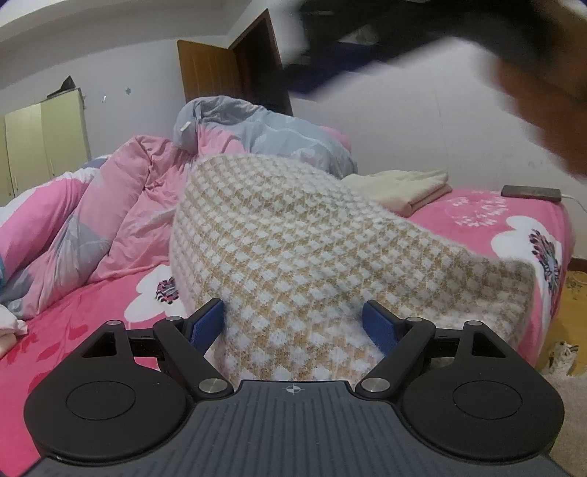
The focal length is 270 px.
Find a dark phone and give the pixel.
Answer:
(532, 192)

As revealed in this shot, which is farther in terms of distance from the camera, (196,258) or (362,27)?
(362,27)

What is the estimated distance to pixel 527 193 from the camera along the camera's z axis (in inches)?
18.16

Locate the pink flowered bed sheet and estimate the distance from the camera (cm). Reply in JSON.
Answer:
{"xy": [91, 311], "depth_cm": 38.5}

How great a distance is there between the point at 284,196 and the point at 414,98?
146.9 centimetres

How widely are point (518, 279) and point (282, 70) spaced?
7.772 feet

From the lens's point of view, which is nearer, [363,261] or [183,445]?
[183,445]

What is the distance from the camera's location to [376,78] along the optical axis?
1.39 meters

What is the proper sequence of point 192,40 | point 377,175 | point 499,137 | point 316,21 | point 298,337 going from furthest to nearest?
point 192,40 → point 316,21 → point 499,137 → point 377,175 → point 298,337

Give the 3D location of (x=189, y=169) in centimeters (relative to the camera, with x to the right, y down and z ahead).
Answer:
(-30.1, -20.3, 71.4)

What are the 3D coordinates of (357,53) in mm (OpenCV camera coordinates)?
(378, -1182, 1400)

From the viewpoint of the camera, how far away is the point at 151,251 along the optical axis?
53.9 cm

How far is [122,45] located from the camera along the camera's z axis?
1.74 meters

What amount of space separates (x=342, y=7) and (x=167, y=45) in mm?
1819

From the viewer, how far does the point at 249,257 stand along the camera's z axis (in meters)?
0.16

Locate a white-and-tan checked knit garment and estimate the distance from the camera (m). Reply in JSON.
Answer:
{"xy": [293, 238], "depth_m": 0.172}

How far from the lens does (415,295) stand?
0.541 feet

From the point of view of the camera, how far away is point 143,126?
2103 mm

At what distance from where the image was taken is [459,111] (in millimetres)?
1111

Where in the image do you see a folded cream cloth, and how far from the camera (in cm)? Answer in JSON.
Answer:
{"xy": [403, 191], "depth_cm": 56.6}

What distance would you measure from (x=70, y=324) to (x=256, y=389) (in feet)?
1.61
